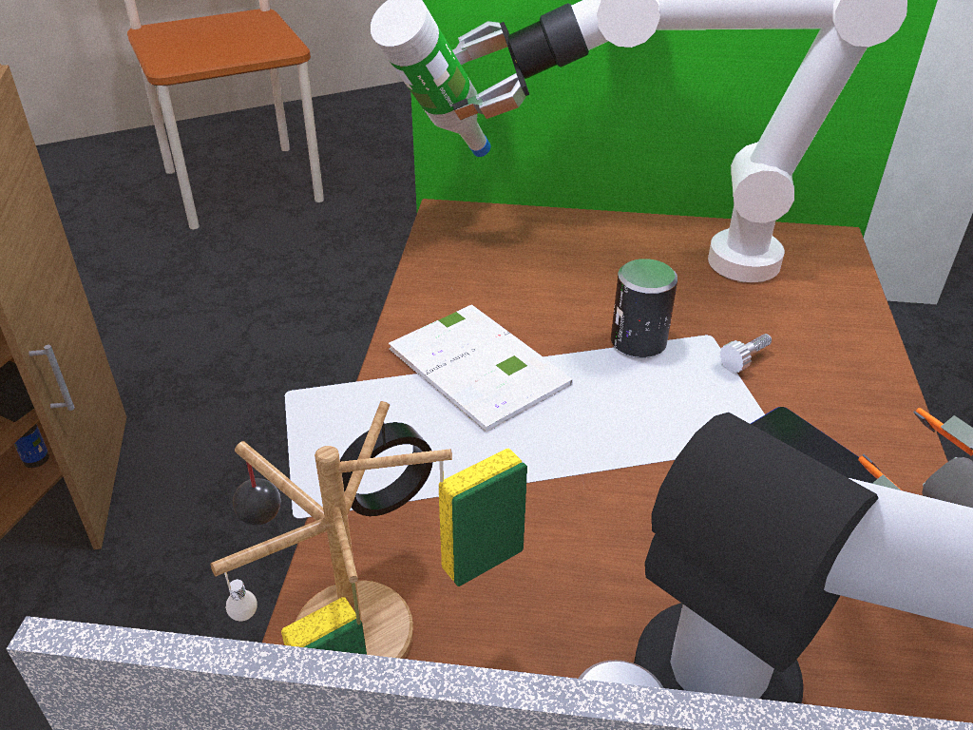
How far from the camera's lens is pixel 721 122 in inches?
53.24

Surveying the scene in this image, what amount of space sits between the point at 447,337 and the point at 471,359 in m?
0.056

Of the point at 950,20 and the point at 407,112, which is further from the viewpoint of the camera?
the point at 407,112

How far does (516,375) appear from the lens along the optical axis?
3.704 feet

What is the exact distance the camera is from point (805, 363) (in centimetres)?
116.8

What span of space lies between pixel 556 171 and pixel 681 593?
889mm

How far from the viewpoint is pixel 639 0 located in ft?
3.753

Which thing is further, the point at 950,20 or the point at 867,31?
the point at 950,20

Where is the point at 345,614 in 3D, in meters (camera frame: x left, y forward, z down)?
(0.110, 0.708, 0.195)

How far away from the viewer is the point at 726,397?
111.4 cm

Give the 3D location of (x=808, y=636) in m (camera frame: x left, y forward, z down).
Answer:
(-0.244, 0.686, 0.206)

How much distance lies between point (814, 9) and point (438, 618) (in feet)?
2.734

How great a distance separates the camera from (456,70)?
1196mm

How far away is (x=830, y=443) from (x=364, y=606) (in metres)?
0.561

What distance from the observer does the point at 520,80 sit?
120.2 cm

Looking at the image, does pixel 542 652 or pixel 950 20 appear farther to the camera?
pixel 950 20

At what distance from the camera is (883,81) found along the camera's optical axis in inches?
50.61
